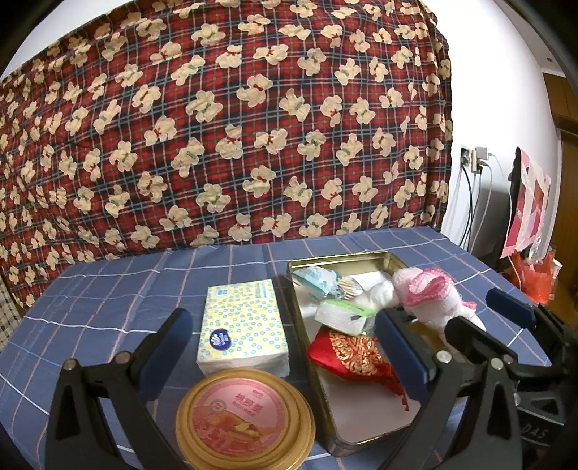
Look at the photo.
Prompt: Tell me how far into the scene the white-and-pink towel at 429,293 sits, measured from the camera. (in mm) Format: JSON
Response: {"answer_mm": 177}

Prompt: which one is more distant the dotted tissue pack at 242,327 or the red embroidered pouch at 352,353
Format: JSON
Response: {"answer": "dotted tissue pack"}

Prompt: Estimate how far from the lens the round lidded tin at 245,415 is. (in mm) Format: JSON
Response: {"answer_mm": 133}

